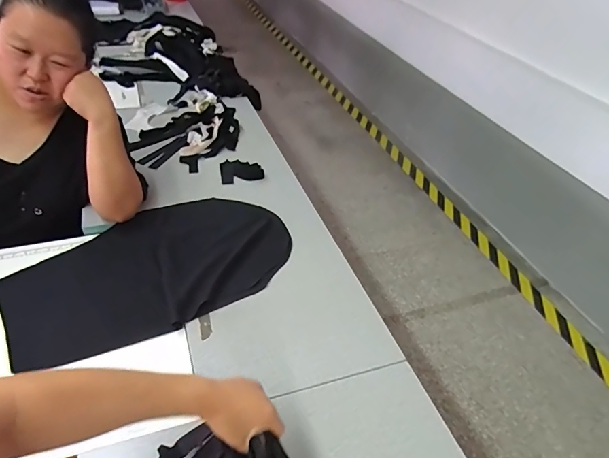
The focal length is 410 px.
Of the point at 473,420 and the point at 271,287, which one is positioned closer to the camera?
the point at 271,287

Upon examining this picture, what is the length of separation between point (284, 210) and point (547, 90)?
167.4 cm

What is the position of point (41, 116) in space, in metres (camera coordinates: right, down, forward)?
(-0.563, -0.240, 0.846)

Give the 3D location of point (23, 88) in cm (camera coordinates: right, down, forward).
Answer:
(-54.9, -27.4, 77.2)

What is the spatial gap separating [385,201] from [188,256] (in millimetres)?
1628

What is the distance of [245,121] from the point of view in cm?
141.4

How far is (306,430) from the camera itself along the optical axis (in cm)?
66.8

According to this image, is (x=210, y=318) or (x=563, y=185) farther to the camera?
(x=563, y=185)

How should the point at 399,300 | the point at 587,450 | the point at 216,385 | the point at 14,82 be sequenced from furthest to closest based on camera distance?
the point at 399,300 → the point at 587,450 → the point at 14,82 → the point at 216,385

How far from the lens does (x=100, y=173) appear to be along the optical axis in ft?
3.068

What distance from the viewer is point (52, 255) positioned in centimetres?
91.9

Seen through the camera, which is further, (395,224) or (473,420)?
(395,224)

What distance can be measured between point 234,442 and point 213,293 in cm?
38.3

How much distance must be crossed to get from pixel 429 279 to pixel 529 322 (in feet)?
1.476

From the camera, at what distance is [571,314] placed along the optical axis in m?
1.911

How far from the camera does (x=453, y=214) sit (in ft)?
7.723

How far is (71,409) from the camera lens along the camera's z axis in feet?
1.105

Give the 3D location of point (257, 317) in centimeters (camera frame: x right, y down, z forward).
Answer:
(-9.7, 18.4, 82.7)

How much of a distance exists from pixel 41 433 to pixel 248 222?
0.737 meters

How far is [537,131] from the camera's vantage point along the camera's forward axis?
214.3cm

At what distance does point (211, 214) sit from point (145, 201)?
0.588 feet

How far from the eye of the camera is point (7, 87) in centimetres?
76.3

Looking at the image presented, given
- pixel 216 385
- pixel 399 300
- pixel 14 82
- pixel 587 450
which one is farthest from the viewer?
pixel 399 300
